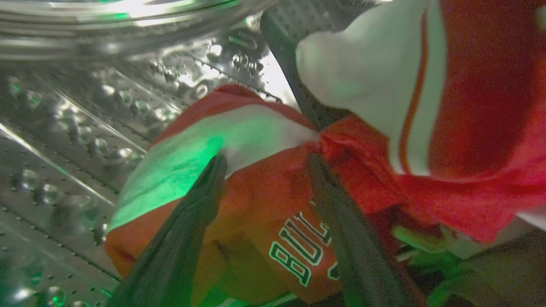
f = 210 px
How far away from the viewer does the spot at (340, 13) sit? Report lengths in cm.

around 19.8 cm

